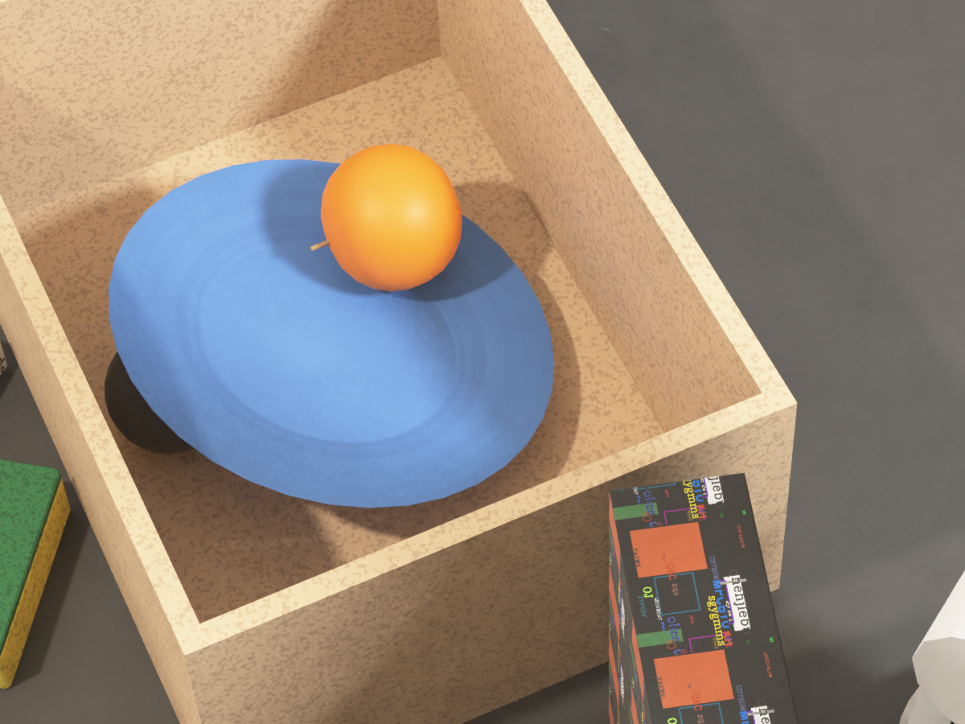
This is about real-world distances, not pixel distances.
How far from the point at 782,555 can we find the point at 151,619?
1.027 feet

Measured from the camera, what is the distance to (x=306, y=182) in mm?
1601

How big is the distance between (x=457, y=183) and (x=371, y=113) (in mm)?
70

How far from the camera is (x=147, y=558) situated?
1.333 metres

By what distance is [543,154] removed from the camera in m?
1.576

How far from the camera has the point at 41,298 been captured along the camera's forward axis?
1.414 metres

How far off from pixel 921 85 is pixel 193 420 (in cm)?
47.8

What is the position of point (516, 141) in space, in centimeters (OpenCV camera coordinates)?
(1.8, -11.9, 161.8)

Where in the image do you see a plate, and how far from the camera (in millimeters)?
(324,346), 1541 millimeters

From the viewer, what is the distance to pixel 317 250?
5.196ft

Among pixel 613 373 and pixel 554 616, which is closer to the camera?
pixel 554 616

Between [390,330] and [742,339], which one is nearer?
[742,339]

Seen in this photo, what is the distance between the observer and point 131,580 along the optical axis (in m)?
1.428

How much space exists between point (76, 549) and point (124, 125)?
24.5 cm

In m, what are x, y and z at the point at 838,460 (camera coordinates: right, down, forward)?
(0.183, 0.051, 1.549)

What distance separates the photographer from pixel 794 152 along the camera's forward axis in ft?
5.453

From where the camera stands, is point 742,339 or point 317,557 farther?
point 317,557

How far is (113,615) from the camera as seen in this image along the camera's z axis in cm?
151.3
